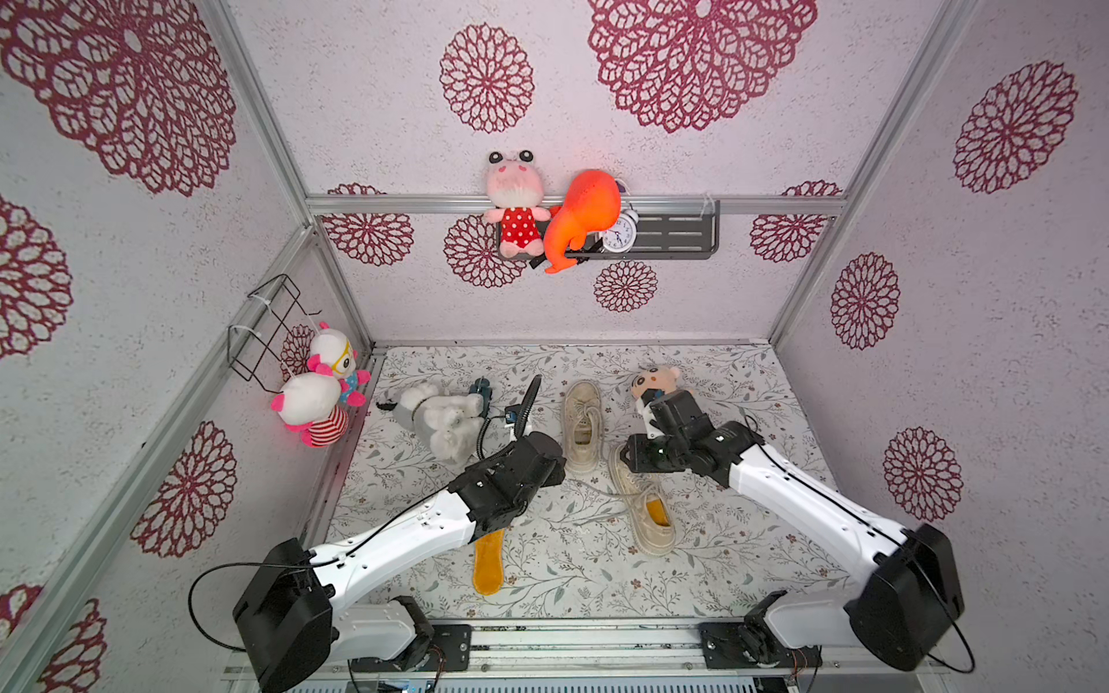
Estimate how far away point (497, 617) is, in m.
0.796
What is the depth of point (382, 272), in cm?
110.0
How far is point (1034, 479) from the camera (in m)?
0.608
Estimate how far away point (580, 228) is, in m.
0.866
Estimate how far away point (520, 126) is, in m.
0.843
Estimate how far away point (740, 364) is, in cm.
119.3
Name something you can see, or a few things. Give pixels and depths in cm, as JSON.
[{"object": "white plush red striped", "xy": [306, 405], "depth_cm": 86.7}, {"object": "pink frog plush red dress", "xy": [516, 184], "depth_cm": 83.5}, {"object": "orange plush toy", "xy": [591, 204], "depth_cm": 84.3}, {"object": "white plush yellow glasses", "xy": [331, 353], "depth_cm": 95.5}, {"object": "white alarm clock", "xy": [621, 238], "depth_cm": 91.9}, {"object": "teal handheld device", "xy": [481, 386], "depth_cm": 102.3}]
